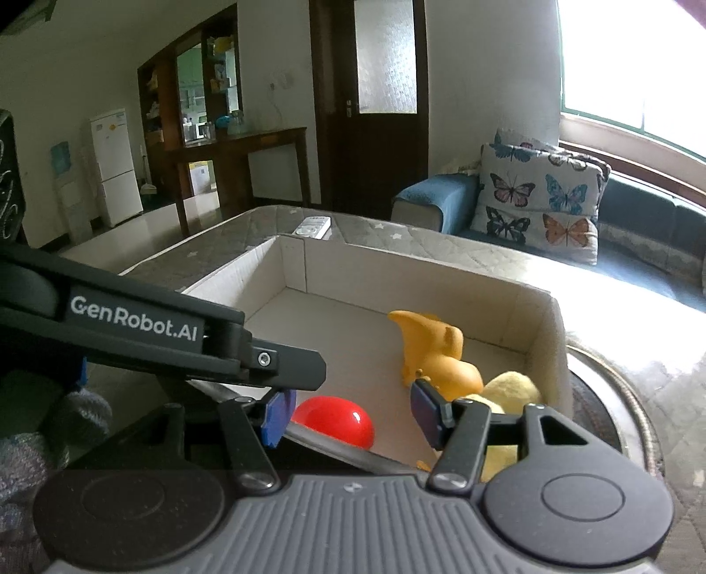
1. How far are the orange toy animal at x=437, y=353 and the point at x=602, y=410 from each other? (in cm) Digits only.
16.7
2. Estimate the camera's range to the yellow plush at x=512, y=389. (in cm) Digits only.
17.3
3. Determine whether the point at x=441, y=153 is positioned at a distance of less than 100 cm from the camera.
No.
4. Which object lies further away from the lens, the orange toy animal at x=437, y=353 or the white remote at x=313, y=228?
white remote
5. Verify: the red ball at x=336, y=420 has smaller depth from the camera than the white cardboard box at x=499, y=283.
Yes.
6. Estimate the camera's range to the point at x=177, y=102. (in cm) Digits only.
325.9
